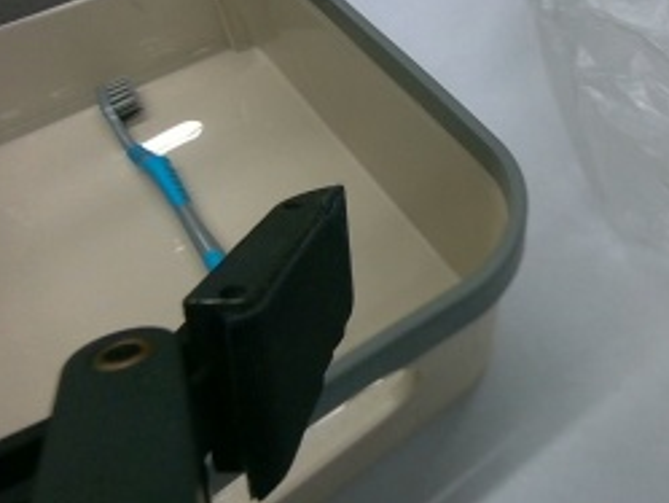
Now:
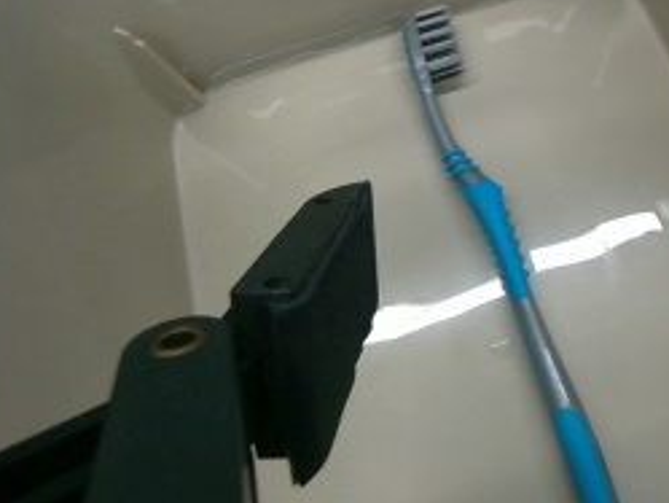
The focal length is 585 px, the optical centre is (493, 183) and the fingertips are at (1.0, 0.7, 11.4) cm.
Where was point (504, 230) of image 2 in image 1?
[170, 178]
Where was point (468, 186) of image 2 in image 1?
[145, 163]
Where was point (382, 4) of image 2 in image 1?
[82, 84]
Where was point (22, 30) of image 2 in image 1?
out of view
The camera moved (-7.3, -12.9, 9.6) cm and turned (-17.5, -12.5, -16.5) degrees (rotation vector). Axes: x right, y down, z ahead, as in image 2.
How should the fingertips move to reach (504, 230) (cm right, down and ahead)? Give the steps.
In image 1: (170, 178)
Lens distortion: small
Without the rotation = (170, 178) rotated by (17.5, 12.5, 16.5) degrees = (343, -71)
Shift in y = -71 - 230 = -301 px
Pixels from centre = -71 - 183 = -254 px
Depth = (focal length * move down - pixels from centre * move ahead) / shift = (585 * (-12.9) - (-254) * 9.6) / (-301) = (-7546.5 - (-2438.4)) / (-301) = -5108.1 / (-301) = 17.0 cm
Right of the camera = (x - centre x) * depth / focal length = (504 - 493) * 17.0 / 585 = 0.3 cm
Down from the camera = (y - centre y) * depth / focal length = (230 - 183) * 17.0 / 585 = 1.4 cm
Offset = (right, down, depth) - fingertips = (0.3, 1.4, 17.0) - (1.0, 0.7, 11.4) = (-0.7, 0.7, 5.6) cm
Between the fingers? no
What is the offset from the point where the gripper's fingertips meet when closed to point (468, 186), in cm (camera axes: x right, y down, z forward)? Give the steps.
In image 1: (145, 163)
Lens distortion: small
Without the rotation = (145, 163) rotated by (17.5, 12.5, 16.5) degrees = (324, -92)
Shift in y = -92 - 186 = -278 px
Pixels from centre = -92 - 183 = -275 px
Depth = (focal length * move down - pixels from centre * move ahead) / shift = (585 * (-12.9) - (-275) * 9.6) / (-278) = (-7546.5 - (-2640)) / (-278) = -4906.5 / (-278) = 17.6 cm
Right of the camera = (x - centre x) * depth / focal length = (468 - 493) * 17.6 / 585 = -0.8 cm
Down from the camera = (y - centre y) * depth / focal length = (186 - 183) * 17.6 / 585 = 0.1 cm
Offset = (right, down, depth) - fingertips = (-0.8, 0.1, 17.6) - (1.0, 0.7, 11.4) = (-1.8, -0.6, 6.2) cm
Between the fingers? no
